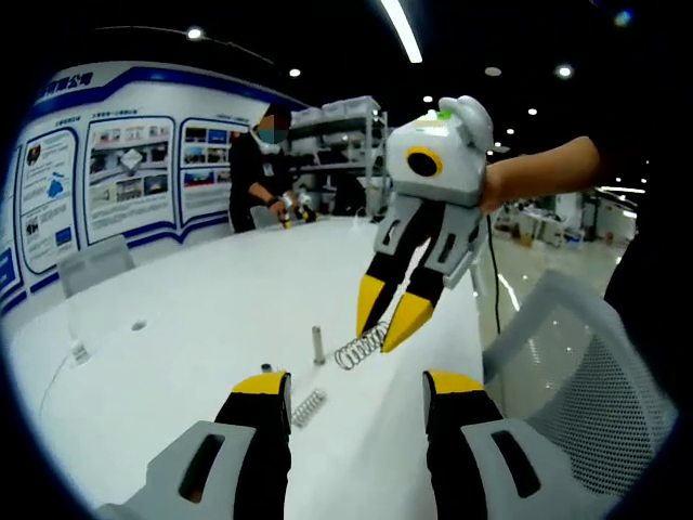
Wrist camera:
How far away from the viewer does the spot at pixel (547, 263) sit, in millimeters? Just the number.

2752

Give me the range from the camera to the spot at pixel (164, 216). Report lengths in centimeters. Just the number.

155.0

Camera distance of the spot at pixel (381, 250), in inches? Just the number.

7.3

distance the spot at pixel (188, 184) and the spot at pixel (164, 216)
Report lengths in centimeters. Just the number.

40.2

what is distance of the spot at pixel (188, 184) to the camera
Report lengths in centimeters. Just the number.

172.3

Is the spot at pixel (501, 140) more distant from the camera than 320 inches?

No

